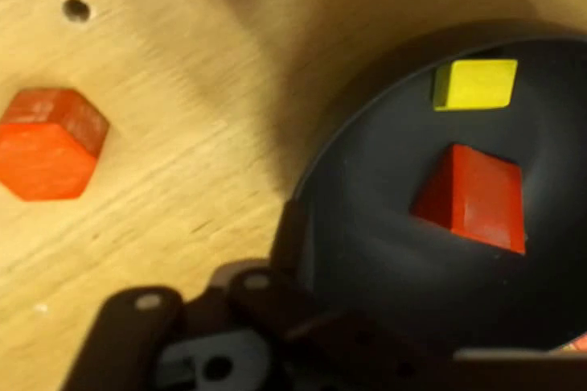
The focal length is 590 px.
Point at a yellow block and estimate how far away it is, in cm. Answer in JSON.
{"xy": [474, 82], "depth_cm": 23.9}
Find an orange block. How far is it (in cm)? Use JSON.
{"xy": [52, 128], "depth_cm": 21.2}
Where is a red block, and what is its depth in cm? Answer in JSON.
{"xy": [470, 196], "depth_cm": 26.5}
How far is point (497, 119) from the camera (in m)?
0.274
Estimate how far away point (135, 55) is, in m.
0.231
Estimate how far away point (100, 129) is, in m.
0.237
